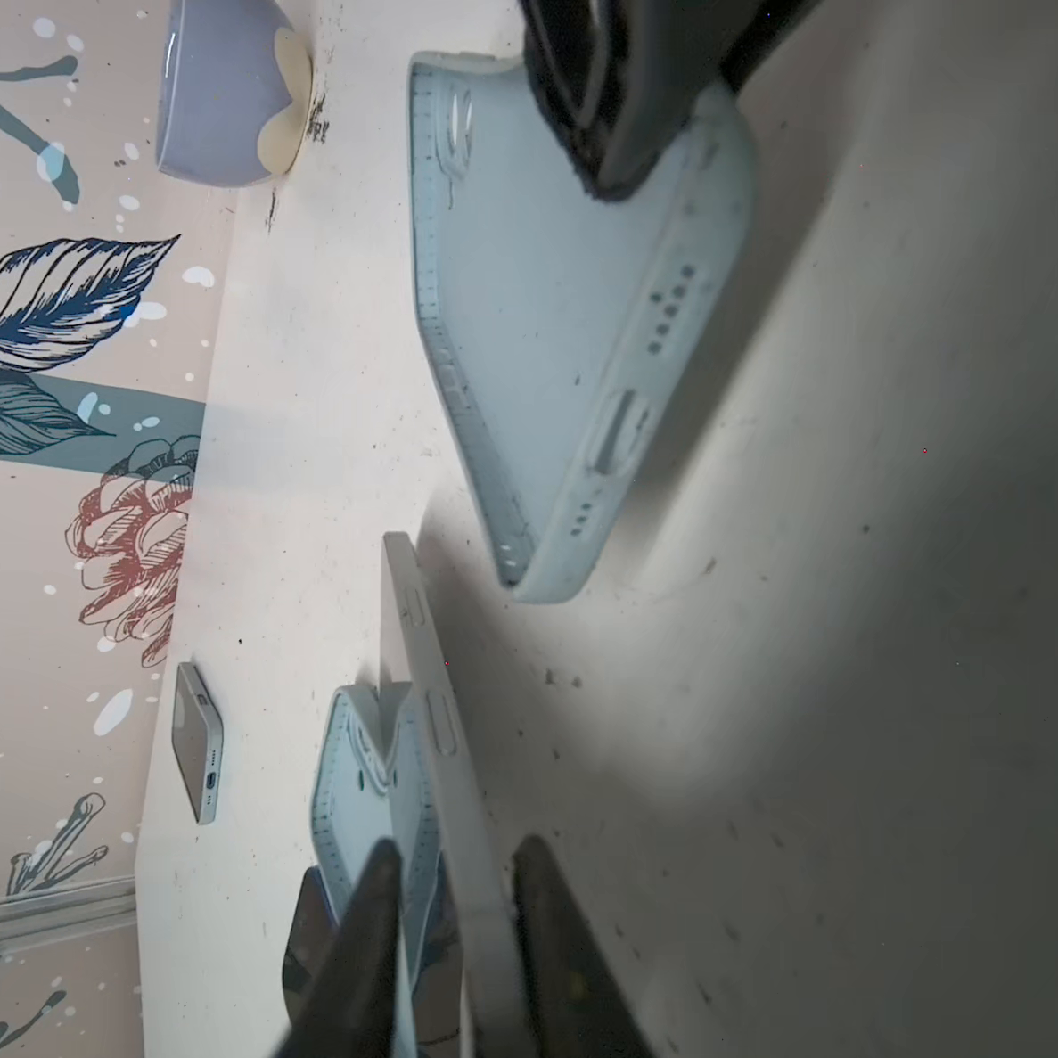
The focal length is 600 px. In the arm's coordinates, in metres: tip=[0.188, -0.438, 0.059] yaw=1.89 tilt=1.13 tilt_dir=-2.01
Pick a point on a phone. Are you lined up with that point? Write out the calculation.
Phone: pixel (198, 729)
Going straight down, the gripper lands at: (663, 819)
Offset right in the picture ~ -0.426 m
Offset up in the picture ~ -0.019 m (measured parallel to the ground, though from here the point appears above the landing spot)
Picture right, in the arm's axes = (cos(yaw), sin(yaw)) = (cos(1.89), sin(1.89)) = (-0.314, 0.949)
Picture up, in the arm's axes = (-sin(yaw), cos(yaw)) = (-0.949, -0.314)
Move = offset right * picture right + offset up * picture up = -0.426 * (-0.314, 0.949) + (-0.019) * (-0.949, -0.314) = (0.152, -0.398) m
Target = tip + move = (0.188, -0.438) + (0.152, -0.398) = (0.340, -0.836) m
Distance to move = sqrt(0.152**2 + (-0.398)**2) = 0.426 m
Lined up (within 0.02 m)? 0.426 >= 0.02, so no
